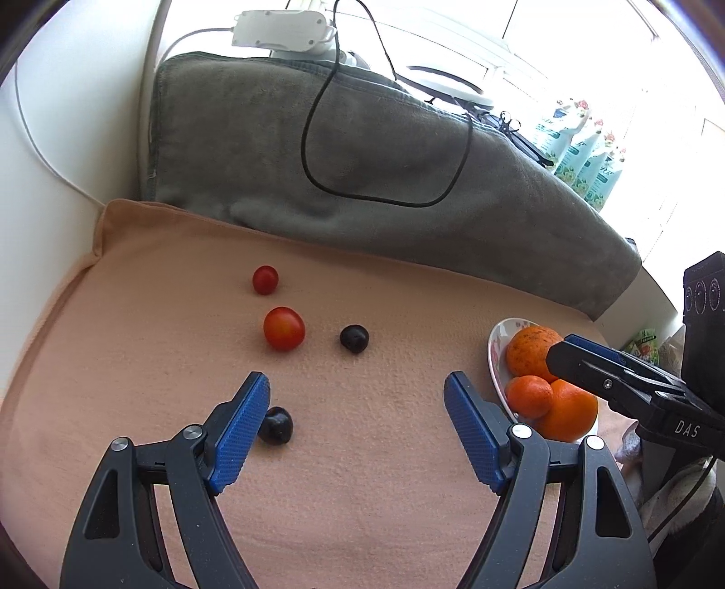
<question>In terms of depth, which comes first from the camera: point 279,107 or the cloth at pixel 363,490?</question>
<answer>cloth at pixel 363,490</answer>
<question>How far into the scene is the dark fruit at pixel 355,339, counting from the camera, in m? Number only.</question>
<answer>0.22</answer>
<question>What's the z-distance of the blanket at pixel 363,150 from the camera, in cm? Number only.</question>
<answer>23</answer>
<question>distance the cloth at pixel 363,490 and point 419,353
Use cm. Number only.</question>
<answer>14</answer>
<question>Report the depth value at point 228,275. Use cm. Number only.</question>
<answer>25</answer>
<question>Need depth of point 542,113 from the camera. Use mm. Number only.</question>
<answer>382</answer>
